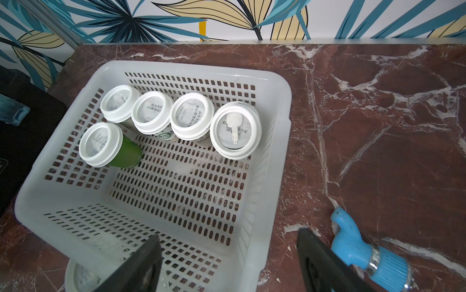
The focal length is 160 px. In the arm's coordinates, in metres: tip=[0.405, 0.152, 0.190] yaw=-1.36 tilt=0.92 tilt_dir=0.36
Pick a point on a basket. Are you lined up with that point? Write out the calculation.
Basket: pixel (201, 199)
Going straight down, the gripper lands at: (246, 232)
Error right in the picture: about -0.083 m
Error up in the picture: about 0.044 m
Picture right, in the arm's axes = (cos(yaw), sin(yaw)) = (cos(-1.36), sin(-1.36)) = (0.209, -0.978)
Picture up, in the arm's axes = (-sin(yaw), cos(yaw)) = (0.978, 0.209)
Move = error right * picture right + error up * picture up = -0.083 * (0.209, -0.978) + 0.044 * (0.978, 0.209) = (0.026, 0.090) m
Target = tip + move = (0.405, 0.152) + (0.026, 0.090) = (0.431, 0.242) m
Distance to move = sqrt(0.026^2 + 0.090^2) = 0.094 m
Lined up (within 0.02 m)? 0.094 >= 0.02, so no
